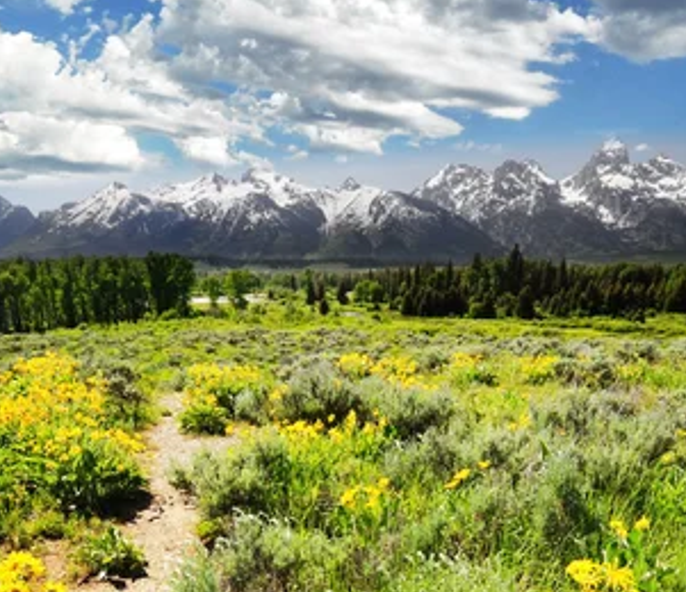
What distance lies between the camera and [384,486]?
5.93m

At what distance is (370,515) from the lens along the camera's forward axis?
5.93m

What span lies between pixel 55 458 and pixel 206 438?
3952 mm

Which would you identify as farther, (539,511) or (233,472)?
(233,472)

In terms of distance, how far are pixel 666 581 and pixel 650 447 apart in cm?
331

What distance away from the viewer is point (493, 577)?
3.78m

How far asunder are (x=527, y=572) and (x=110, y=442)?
260 inches

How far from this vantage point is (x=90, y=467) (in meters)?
8.27

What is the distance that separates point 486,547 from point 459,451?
1.98m

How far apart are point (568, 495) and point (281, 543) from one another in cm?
276

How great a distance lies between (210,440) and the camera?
38.9ft

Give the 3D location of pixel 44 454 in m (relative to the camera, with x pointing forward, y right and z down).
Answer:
(8.49, -4.14, 2.30)

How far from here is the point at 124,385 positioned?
14.7 metres

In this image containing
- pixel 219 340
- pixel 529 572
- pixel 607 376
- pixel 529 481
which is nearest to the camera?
pixel 529 572

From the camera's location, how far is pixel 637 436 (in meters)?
7.01

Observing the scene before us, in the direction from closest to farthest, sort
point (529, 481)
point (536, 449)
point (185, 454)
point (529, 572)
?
point (529, 572) → point (529, 481) → point (536, 449) → point (185, 454)

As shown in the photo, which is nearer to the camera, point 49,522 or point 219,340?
point 49,522

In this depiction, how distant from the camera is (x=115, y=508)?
8113 mm

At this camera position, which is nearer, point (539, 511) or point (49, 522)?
point (539, 511)

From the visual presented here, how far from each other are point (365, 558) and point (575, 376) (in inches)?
406

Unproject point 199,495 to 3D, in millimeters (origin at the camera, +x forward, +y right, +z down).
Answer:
(7758, -1853, 2699)

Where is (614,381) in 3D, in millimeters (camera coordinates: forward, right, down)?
(13174, 6430, 2112)

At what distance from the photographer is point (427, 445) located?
24.2ft
